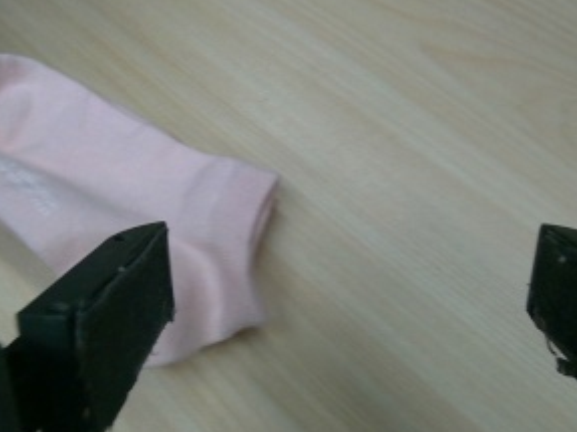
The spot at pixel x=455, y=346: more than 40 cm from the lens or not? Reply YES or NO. NO
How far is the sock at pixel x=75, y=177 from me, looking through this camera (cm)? Roughly 20.2 cm from the viewpoint.
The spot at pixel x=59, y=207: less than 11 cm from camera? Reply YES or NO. NO
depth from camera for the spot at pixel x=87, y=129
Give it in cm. About 21.2 cm from the camera.
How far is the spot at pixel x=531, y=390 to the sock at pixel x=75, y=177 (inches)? roughly 8.3 in
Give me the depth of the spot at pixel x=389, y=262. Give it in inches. Roughly 7.2 in from the viewpoint.
